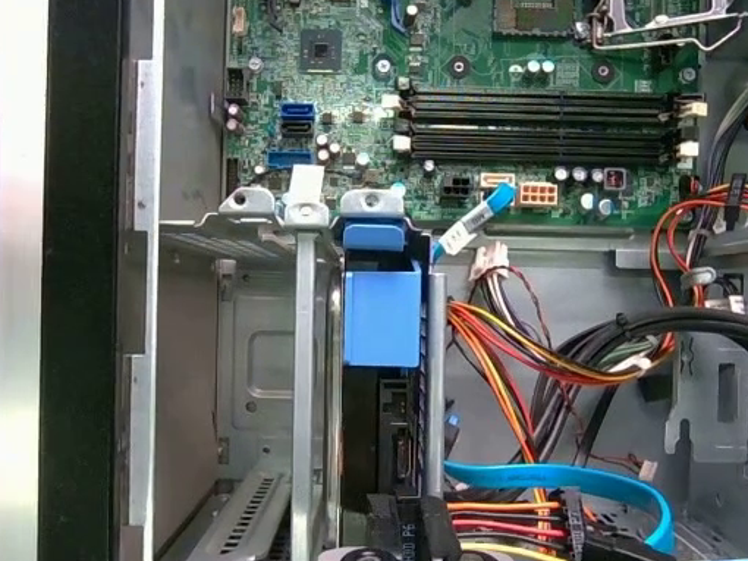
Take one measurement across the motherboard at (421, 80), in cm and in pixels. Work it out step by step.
Actual span ≈ 24.4 cm
Endpoints: (226, 79), (699, 82)
Span in the image = √((699 − 226)² + (82 − 79)²) = 473 px
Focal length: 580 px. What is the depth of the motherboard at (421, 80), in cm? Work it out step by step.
Depth = focal length × actual span ÷ span in the image = 580 × 24.4 ÷ 473 = 29.9 cm
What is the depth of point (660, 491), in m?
0.31
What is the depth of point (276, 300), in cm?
31.4
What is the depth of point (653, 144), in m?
0.29
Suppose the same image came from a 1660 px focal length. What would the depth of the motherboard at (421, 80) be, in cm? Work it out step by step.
Depth = focal length × actual span ÷ span in the image = 1660 × 24.4 ÷ 473 = 85.6 cm
